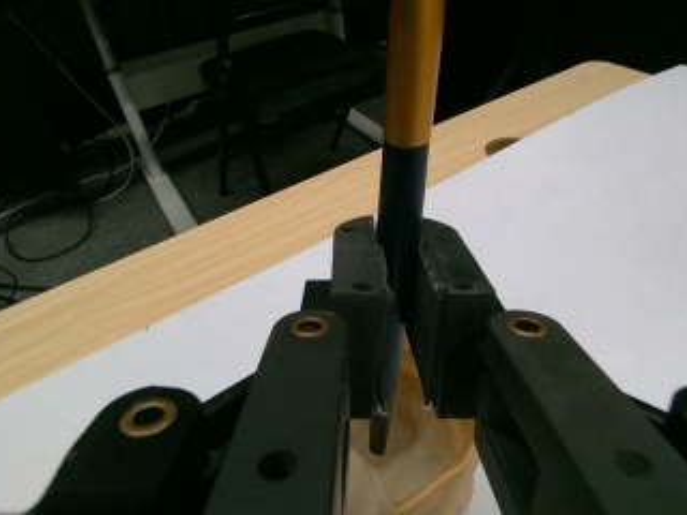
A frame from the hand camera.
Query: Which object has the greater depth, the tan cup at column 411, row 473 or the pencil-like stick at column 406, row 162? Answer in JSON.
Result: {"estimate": "tan cup"}
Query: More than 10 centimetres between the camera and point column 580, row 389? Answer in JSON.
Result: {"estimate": false}
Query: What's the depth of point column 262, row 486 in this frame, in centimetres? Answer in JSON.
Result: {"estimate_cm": 5}
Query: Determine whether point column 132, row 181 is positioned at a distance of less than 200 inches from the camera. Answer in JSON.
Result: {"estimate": true}
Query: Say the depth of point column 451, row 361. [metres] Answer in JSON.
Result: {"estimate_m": 0.08}
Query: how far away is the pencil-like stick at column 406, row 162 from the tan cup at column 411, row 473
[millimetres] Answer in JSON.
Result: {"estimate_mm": 153}
